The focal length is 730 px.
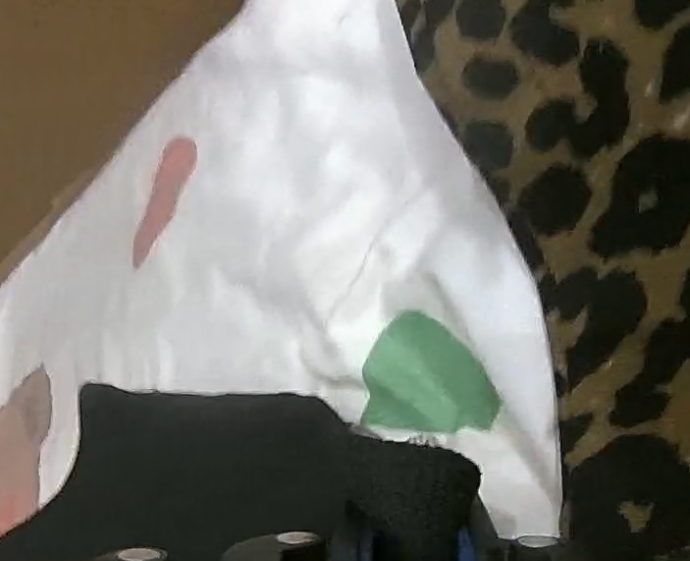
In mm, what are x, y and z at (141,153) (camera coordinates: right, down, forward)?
(-133, -83, 458)

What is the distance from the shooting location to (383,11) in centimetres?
29.9

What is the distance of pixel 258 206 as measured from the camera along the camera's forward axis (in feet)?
1.039

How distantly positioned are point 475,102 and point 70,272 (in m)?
0.384

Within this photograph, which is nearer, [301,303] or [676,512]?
[676,512]

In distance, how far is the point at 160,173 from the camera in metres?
0.420

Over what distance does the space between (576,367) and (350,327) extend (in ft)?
0.327

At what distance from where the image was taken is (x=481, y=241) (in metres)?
0.192

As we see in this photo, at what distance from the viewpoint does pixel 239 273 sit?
1.007 feet

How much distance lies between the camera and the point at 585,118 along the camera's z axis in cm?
14.5

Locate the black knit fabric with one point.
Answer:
(269, 453)

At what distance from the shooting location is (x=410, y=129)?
258mm

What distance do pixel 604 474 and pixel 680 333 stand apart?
1.25 inches

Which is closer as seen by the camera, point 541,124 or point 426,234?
point 541,124

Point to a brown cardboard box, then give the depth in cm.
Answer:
(63,11), 43.9 cm

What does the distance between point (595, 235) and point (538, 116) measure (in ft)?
0.094

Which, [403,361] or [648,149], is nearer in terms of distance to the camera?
[648,149]

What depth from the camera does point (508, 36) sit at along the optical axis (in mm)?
154

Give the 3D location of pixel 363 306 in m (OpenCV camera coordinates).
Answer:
(0.006, 0.008, 0.236)
